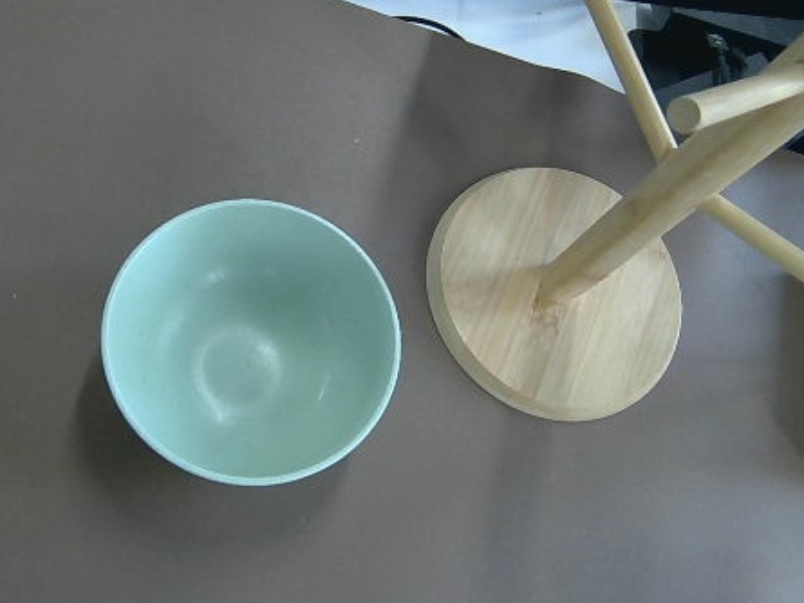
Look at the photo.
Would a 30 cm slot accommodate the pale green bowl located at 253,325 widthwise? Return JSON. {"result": true}
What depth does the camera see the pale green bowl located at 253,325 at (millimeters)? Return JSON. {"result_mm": 422}
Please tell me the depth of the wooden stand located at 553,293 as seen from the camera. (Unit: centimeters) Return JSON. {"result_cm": 45.1}
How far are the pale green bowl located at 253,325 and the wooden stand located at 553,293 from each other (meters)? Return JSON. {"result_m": 0.162}
